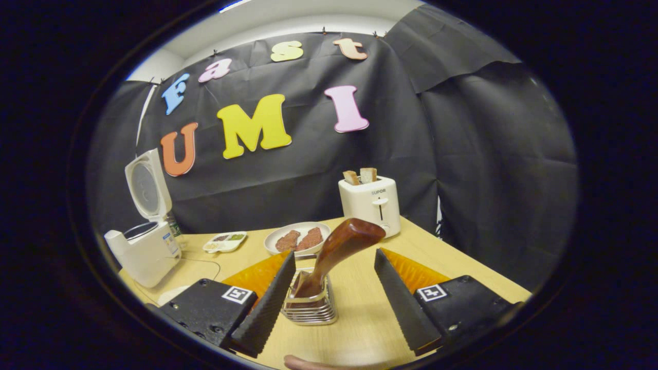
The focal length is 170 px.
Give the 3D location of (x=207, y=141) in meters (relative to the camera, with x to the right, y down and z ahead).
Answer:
(-0.629, -0.270, 0.642)

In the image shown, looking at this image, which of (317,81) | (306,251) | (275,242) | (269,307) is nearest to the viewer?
(269,307)

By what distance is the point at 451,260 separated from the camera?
246mm

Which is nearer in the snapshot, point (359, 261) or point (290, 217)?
point (359, 261)

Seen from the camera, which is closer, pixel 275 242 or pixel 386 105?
pixel 275 242

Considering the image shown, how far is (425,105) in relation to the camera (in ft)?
2.239

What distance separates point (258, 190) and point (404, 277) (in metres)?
0.748

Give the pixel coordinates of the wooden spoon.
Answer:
(339, 246)

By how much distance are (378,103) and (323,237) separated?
2.471ft

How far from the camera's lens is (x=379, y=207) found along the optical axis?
1.266 feet

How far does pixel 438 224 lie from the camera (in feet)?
2.708

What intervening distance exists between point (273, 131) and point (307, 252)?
610 millimetres

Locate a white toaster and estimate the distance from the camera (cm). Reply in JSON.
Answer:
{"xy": [370, 203], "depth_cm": 38.3}

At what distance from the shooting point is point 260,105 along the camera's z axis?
67.0 cm

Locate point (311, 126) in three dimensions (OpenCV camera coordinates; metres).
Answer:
(-0.090, -0.323, 0.718)

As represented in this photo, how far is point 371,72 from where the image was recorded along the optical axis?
687 millimetres

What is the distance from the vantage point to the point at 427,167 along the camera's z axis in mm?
770

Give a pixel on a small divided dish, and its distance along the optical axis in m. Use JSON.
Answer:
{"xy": [224, 241], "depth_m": 0.488}

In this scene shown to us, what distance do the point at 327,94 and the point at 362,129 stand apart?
10.44 inches

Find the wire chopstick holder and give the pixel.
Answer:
(310, 303)

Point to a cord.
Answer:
[205,262]

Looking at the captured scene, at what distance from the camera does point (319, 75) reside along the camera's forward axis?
26.66 inches

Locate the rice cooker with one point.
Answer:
[146, 241]
